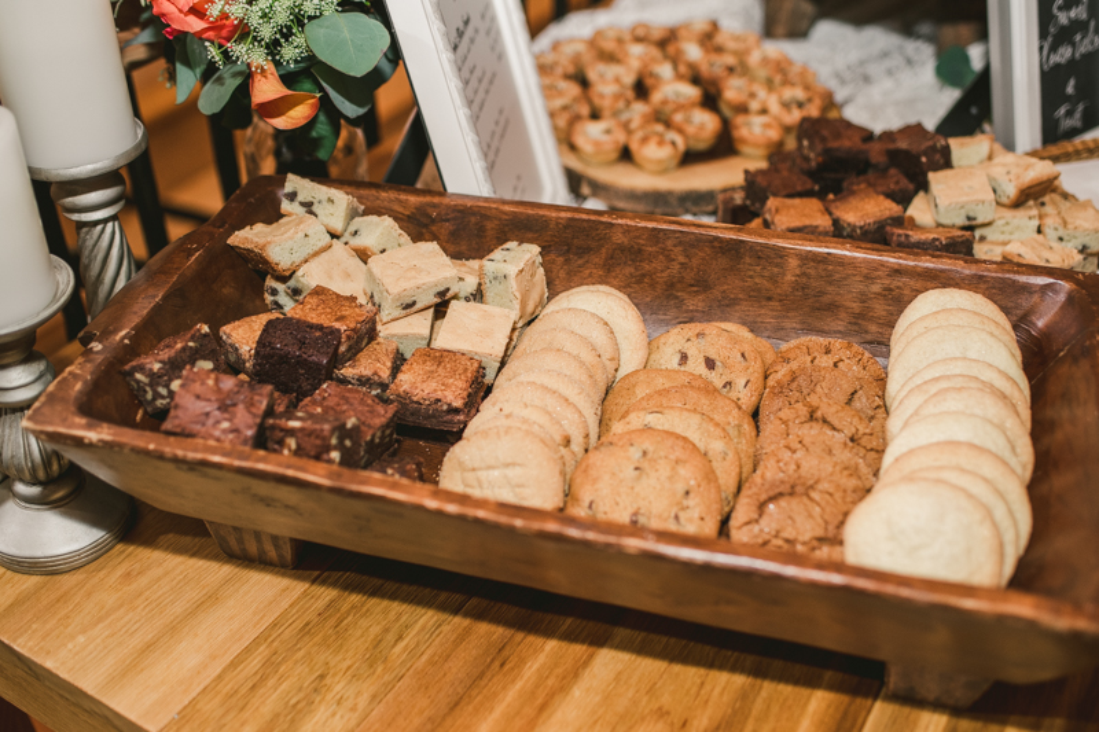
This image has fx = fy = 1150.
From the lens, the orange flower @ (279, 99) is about 74.7 centimeters away.
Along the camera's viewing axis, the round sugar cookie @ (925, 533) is 55.7 centimeters out.
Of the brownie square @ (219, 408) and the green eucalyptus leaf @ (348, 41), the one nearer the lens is the brownie square.
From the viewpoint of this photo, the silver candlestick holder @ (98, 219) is 72.5 centimeters away.
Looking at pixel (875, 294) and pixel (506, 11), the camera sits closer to pixel (875, 294).
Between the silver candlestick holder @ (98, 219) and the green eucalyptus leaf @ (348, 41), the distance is 19.4 centimeters.
